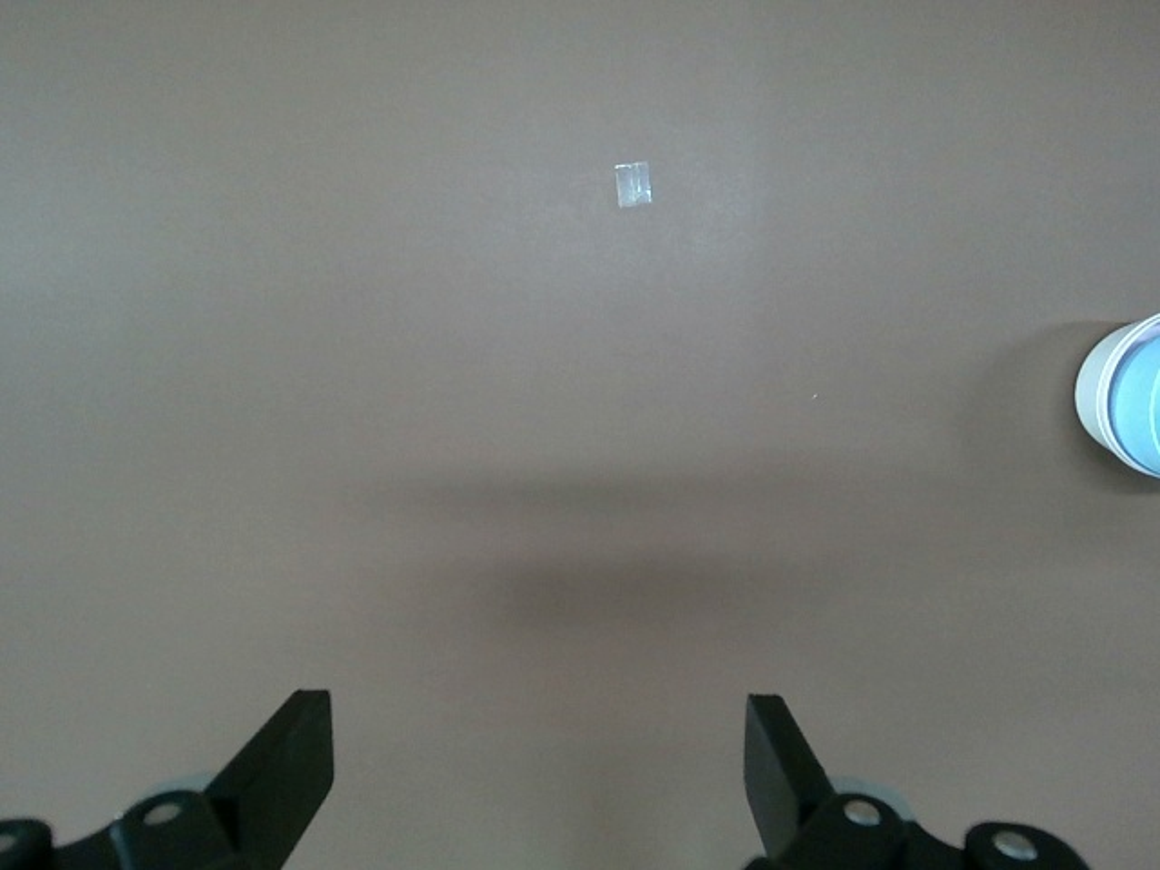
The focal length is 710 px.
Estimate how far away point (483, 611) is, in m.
0.58
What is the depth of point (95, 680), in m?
0.61
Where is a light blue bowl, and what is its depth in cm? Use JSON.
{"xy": [1133, 403], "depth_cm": 48.5}
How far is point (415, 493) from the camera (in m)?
0.57
